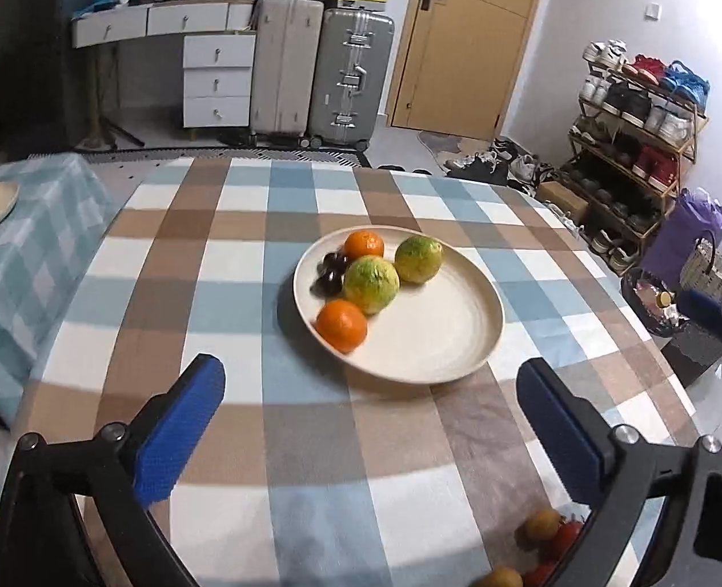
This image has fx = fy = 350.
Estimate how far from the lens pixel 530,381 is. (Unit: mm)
100 mm
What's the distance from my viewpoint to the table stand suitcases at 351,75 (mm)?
1490 mm
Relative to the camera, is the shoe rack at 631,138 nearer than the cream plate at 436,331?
Nope
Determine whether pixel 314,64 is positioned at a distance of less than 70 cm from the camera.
Nope
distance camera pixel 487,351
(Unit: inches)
11.4 in
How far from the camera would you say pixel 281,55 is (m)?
1.360 m
